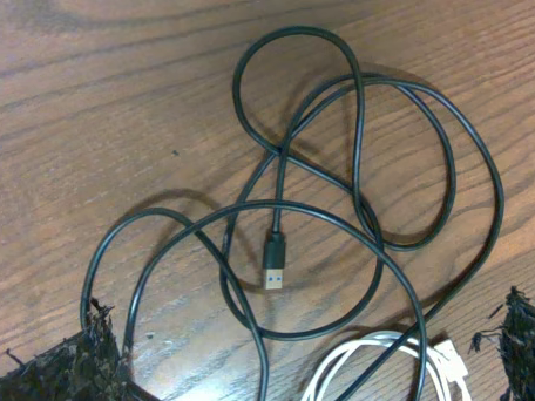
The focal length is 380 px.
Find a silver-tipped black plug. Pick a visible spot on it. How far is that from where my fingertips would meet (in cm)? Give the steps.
Where the fingertips would meet: at (298, 349), depth ≈ 9.5 cm
Silver-tipped black plug: at (275, 259), depth ≈ 24.5 cm
Forward = object depth - fingertip depth = 24.5 - 9.5 = 15.0 cm
Right of the fingertips ≈ -1.5 cm
Down from the fingertips ≈ -0.2 cm
Total distance = sqrt(forward^2 + right^2 + down^2) = sqrt(15.0^2 + (-1.5)^2 + (-0.2)^2) = 15.1 cm
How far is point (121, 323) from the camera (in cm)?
23.7
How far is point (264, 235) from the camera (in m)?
0.249
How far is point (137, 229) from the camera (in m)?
0.241
